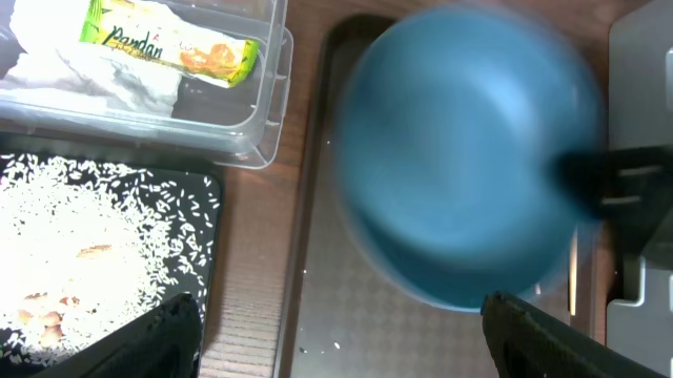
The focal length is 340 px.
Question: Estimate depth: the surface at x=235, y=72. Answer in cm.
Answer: Close to 29.9 cm.

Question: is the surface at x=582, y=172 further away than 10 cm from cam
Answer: yes

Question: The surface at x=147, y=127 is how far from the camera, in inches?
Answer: About 10.2 in.

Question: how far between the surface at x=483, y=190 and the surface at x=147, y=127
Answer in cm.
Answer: Approximately 27.9 cm.

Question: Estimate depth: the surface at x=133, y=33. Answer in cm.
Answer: Around 28.6 cm.

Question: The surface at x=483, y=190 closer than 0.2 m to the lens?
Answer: no

